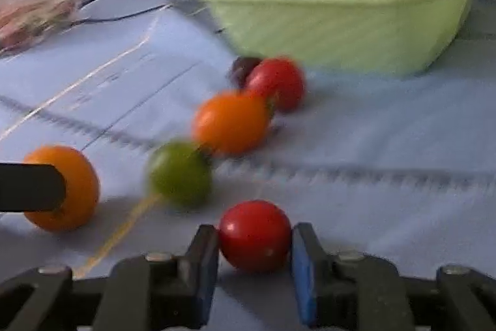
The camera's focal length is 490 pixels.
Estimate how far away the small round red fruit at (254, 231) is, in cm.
15.4
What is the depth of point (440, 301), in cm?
8.5
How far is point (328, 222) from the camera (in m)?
0.180
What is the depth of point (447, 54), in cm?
28.4
